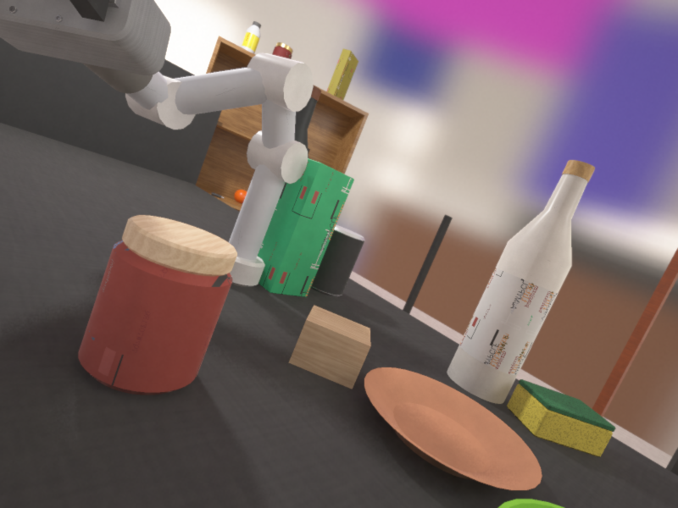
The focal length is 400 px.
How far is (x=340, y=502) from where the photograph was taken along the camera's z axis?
22.5 cm

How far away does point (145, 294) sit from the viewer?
0.744 ft

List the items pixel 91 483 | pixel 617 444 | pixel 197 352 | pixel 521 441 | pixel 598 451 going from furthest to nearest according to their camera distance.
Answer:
pixel 617 444 → pixel 598 451 → pixel 521 441 → pixel 197 352 → pixel 91 483

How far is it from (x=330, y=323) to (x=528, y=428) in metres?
0.257

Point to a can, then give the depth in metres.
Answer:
[337, 262], 0.651 metres

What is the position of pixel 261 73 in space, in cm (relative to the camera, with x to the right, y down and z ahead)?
(-8.8, -20.6, 45.6)

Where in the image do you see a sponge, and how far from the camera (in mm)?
[560, 418], 428 mm

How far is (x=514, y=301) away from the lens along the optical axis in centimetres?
46.7

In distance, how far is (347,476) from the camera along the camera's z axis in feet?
0.816

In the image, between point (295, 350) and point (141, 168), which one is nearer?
point (295, 350)

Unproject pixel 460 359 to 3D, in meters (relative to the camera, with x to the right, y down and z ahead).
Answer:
(0.152, 0.132, 0.501)

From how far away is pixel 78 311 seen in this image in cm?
30.9

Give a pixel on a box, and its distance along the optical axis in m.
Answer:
[302, 229], 0.547 m

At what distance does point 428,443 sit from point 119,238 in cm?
44.5

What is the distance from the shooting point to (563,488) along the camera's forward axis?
34.3 cm

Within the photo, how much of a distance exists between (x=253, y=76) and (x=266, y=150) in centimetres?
8.6

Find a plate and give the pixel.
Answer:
(452, 429)

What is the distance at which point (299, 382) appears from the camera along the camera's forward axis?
341 millimetres

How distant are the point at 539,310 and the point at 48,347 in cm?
46.8

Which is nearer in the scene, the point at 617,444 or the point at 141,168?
the point at 617,444

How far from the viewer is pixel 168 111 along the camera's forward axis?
18.07 inches
